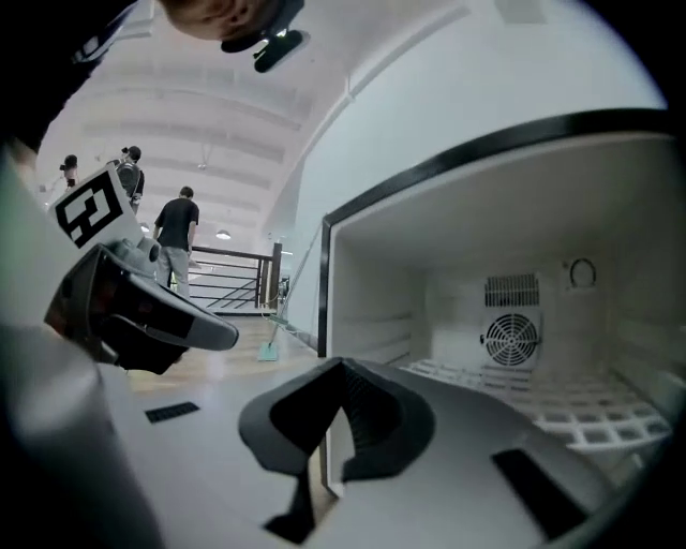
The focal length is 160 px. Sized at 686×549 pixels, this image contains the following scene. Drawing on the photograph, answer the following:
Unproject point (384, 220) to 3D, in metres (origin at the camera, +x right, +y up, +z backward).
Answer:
(0.040, 0.054, -0.153)

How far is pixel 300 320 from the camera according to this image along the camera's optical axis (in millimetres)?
1262

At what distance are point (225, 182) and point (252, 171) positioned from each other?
0.653 metres

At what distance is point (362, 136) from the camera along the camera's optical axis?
0.842 metres

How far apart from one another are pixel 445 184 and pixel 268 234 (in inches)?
161.39

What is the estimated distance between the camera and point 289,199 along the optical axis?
275.5 cm

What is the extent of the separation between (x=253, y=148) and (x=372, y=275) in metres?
3.210

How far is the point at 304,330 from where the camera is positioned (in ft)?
3.862

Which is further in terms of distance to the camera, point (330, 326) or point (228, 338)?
point (330, 326)

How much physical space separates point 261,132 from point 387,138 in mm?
2464

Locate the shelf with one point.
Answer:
[579, 413]

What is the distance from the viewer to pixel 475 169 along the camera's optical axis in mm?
79

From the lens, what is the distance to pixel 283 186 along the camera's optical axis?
2437 millimetres

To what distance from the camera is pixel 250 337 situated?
4.009 feet

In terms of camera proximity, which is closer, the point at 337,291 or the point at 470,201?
the point at 470,201

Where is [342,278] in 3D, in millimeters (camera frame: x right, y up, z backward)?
(-1, -4, -185)

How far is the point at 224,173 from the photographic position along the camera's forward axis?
2341mm

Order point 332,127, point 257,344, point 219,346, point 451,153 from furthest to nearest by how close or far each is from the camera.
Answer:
point 332,127 → point 257,344 → point 219,346 → point 451,153
